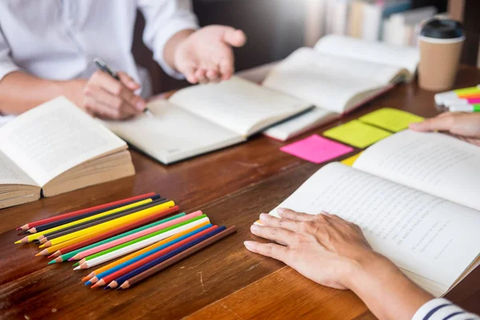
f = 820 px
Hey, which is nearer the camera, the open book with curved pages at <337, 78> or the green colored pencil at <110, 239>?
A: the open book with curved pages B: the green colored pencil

B

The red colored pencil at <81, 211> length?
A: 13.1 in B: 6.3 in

B

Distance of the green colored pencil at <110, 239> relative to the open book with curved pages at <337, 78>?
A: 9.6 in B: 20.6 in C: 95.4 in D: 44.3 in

B

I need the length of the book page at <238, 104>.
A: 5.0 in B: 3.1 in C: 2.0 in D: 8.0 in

D

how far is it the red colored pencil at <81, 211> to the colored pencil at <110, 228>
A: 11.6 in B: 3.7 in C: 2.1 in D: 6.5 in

C

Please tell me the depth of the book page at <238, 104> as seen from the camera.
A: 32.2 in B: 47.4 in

B

